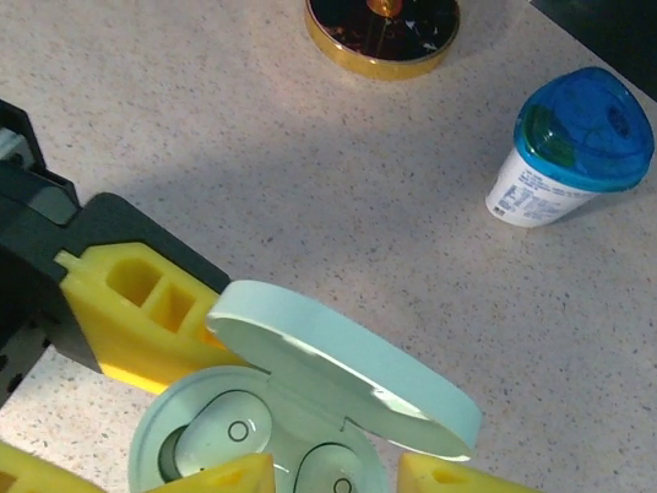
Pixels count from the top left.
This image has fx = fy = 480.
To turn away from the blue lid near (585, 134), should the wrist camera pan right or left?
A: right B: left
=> B
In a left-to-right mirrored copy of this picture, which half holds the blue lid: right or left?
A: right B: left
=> B
